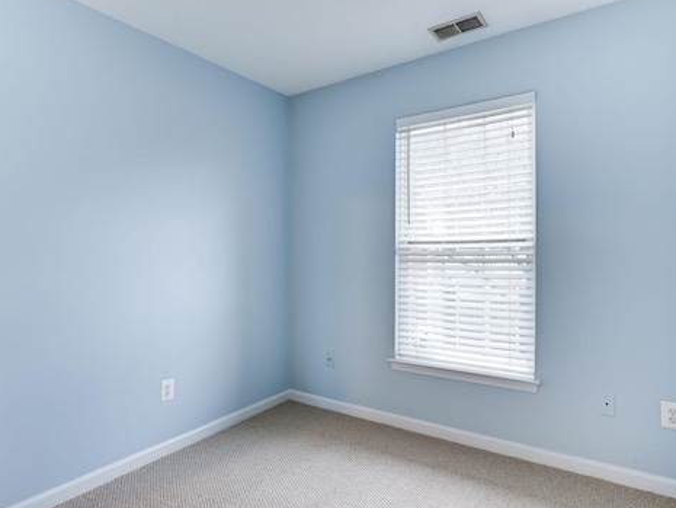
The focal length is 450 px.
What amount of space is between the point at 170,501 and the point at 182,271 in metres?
1.23

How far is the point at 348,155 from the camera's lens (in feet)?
10.7

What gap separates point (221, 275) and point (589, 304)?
2.14 m

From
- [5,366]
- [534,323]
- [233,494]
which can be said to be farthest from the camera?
[534,323]

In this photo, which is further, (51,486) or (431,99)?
(431,99)

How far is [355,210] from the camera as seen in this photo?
324cm

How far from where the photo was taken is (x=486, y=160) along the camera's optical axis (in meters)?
2.71

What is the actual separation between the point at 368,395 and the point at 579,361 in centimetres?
134

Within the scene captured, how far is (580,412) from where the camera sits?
2474 millimetres

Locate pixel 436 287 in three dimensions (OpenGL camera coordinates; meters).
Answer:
(0.61, -0.21, -2.89)

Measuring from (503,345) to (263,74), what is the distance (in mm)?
2340

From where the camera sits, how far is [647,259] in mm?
2304

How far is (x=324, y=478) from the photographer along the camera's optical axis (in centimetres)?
237

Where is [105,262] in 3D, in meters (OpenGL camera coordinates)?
(-1.21, -0.04, -2.24)

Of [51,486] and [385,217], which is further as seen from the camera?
[385,217]

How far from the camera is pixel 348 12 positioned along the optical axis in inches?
92.5

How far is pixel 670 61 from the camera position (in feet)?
7.40

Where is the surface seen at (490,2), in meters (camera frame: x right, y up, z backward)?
(0.75, 1.25, -2.31)

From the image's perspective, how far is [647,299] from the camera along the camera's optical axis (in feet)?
7.57

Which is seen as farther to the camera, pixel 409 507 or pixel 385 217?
pixel 385 217

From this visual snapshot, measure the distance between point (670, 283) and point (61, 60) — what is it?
3078 mm

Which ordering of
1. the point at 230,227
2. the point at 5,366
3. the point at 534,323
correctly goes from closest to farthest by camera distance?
the point at 5,366 < the point at 534,323 < the point at 230,227

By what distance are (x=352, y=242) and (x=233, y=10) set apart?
1.65m
